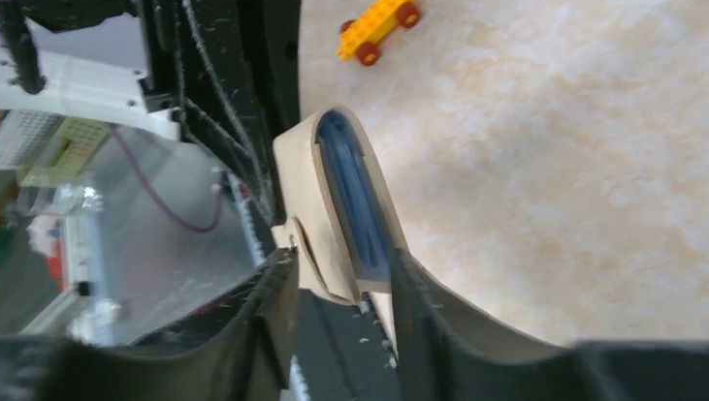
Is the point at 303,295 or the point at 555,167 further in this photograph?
the point at 303,295

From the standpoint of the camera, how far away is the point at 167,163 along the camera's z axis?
0.703m

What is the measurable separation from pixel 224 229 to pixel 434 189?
31.2 centimetres

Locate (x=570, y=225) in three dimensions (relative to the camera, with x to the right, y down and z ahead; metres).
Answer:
(0.186, 0.021, 0.359)

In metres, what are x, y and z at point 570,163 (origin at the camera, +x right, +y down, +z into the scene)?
(0.191, -0.033, 0.369)

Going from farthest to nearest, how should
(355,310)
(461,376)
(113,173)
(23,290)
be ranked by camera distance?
(23,290), (113,173), (355,310), (461,376)

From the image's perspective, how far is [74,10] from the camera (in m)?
0.249

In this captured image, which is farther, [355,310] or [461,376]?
[355,310]

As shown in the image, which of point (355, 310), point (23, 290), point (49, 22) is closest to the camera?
point (49, 22)

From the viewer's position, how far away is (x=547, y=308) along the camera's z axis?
1.166 feet

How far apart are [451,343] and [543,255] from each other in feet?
1.088

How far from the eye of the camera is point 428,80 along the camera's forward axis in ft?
1.529

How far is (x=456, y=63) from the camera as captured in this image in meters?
0.451

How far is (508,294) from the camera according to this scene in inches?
14.76

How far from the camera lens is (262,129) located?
7.65 inches

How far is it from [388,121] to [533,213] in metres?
0.192

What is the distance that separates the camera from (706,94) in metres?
0.325

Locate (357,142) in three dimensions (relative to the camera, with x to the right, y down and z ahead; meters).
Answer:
(0.001, -0.022, 0.160)

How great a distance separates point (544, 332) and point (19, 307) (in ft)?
11.247

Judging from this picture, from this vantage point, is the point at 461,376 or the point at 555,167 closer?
the point at 461,376

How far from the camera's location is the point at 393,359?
1.380ft

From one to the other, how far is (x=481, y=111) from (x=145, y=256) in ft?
1.854

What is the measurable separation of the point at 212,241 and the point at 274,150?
440mm
